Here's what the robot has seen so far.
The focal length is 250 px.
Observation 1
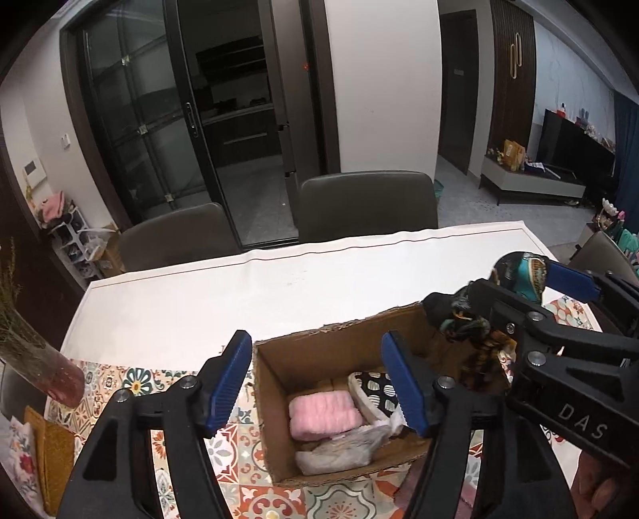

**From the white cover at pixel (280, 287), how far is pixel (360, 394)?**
28.1 cm

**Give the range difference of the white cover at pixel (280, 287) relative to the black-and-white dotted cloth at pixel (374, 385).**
20.8 cm

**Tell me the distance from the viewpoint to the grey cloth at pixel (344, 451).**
18.8 cm

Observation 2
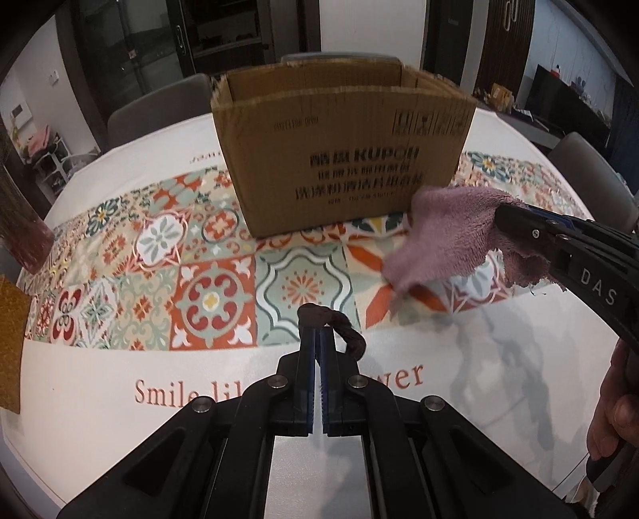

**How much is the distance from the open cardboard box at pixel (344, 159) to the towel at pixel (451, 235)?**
10.9 cm

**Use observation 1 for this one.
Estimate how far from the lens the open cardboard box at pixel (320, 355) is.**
27.5 cm

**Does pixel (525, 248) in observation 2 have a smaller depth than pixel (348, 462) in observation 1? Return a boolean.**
true

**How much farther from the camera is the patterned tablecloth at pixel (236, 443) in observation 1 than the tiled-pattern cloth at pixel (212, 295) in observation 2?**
5.4 cm

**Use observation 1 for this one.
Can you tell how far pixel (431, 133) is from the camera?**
112.9 cm

